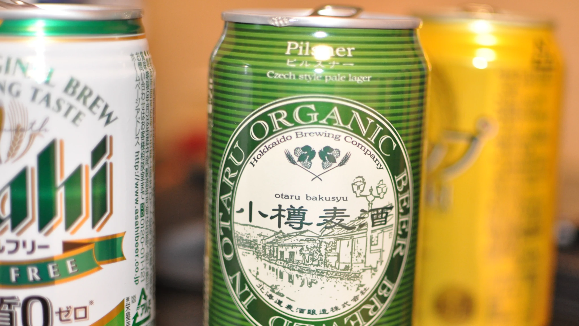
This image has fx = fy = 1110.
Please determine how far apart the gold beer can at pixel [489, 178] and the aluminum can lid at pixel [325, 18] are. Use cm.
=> About 10.4 cm
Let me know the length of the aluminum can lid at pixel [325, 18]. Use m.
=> About 0.058 m
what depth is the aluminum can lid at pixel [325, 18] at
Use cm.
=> About 31.1 cm
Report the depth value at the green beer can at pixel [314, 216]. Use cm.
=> About 31.7 cm
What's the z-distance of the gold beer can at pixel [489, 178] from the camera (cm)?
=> About 38.7 cm
